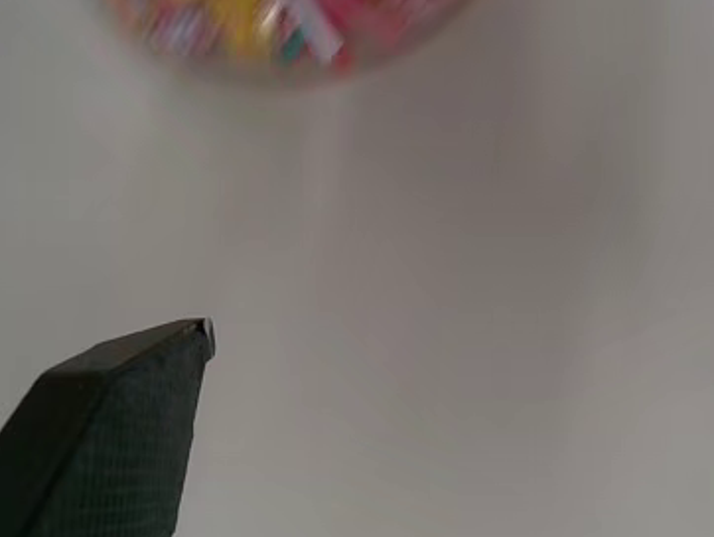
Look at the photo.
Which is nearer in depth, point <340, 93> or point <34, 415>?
Point <34, 415> is the nearer one.
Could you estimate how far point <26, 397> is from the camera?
Its depth is about 7.6 cm.
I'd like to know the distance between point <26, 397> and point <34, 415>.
About 0.3 cm apart.
